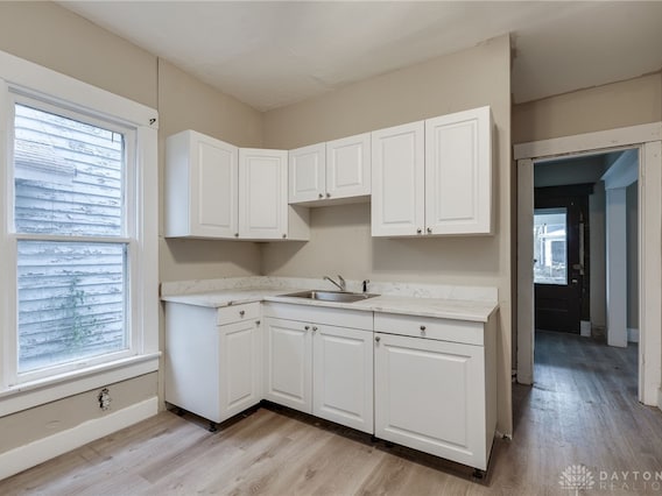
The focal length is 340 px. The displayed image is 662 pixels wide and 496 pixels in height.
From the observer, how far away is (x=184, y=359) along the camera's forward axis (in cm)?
244

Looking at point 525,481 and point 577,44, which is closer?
point 525,481

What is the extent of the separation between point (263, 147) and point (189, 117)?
0.90 metres

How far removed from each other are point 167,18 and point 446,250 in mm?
2457

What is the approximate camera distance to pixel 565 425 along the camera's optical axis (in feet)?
8.06

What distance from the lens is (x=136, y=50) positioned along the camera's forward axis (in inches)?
94.9

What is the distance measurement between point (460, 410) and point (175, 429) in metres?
1.86

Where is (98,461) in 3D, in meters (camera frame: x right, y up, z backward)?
(-1.35, -1.24, -1.90)

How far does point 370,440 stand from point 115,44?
3160 millimetres

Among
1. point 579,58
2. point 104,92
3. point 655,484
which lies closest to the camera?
point 655,484

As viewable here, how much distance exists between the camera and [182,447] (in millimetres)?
2074

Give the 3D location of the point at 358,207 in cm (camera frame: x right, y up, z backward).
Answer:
(23, 35, -295)

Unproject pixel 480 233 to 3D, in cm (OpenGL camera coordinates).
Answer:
(94, 9, -219)

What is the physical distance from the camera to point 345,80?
295 centimetres

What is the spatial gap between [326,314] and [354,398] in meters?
0.56

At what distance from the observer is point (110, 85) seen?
225 cm

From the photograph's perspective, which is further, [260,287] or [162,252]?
[260,287]

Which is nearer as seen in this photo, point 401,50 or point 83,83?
point 83,83

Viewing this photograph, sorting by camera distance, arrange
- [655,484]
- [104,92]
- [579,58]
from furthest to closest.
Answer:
[579,58], [104,92], [655,484]

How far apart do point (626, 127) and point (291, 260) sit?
305 centimetres

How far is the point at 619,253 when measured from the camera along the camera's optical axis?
4.53 m

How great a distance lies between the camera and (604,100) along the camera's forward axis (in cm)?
301

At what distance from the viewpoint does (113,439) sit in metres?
2.13
